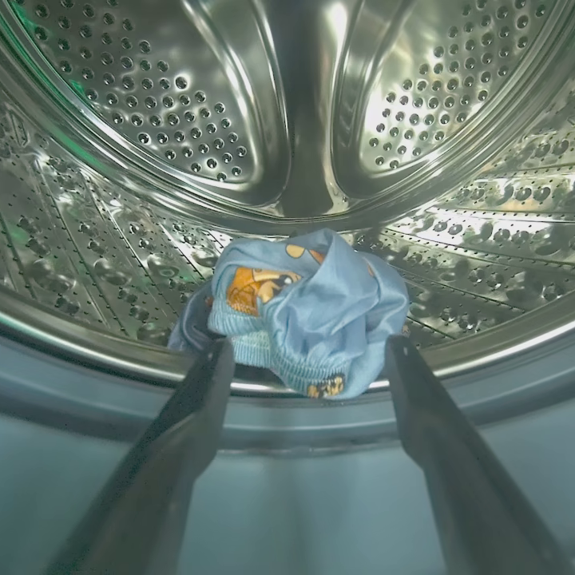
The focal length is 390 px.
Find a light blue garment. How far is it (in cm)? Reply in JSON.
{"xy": [311, 298], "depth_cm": 14.8}
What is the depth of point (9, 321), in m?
0.132
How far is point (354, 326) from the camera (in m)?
0.151
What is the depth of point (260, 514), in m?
0.130
